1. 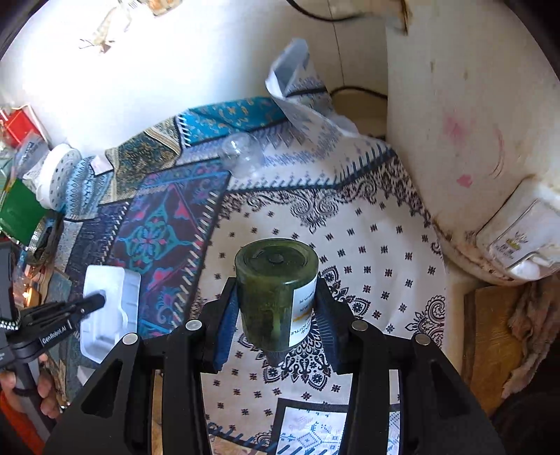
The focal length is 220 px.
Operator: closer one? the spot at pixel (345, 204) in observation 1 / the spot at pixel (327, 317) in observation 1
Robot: The spot at pixel (327, 317) in observation 1, I think.
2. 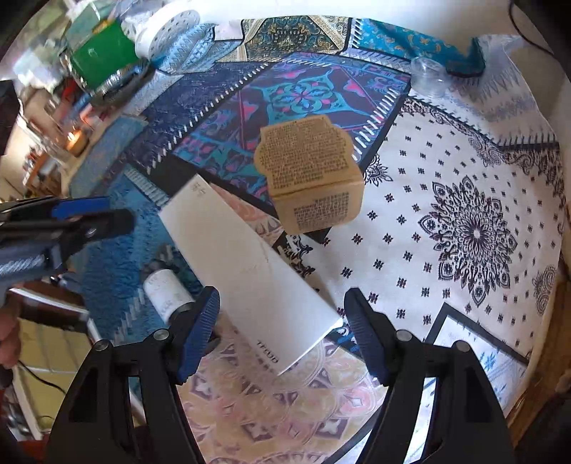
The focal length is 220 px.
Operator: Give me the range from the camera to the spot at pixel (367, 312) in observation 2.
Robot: I'd estimate 8.6 cm.
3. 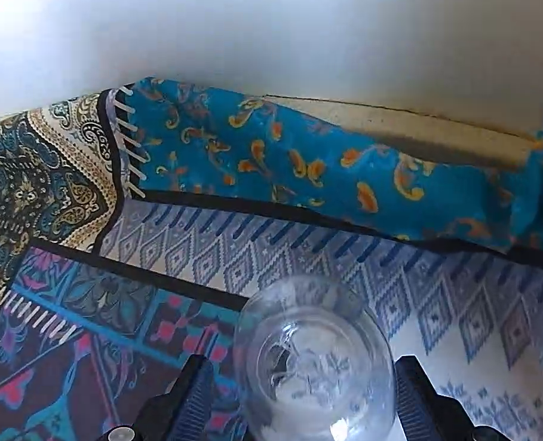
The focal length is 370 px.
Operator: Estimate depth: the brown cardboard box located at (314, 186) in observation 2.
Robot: It's roughly 8.6 cm from the lens.
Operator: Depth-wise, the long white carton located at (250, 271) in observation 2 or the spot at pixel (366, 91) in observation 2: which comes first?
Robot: The nearer one is the long white carton located at (250, 271) in observation 2.
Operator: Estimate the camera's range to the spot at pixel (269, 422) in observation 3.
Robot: Approximately 9.9 cm.
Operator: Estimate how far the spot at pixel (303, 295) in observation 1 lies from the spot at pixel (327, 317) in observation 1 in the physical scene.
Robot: Roughly 1.7 cm.
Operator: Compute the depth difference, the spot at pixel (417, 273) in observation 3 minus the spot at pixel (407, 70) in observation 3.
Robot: Looks like 2.2 cm.
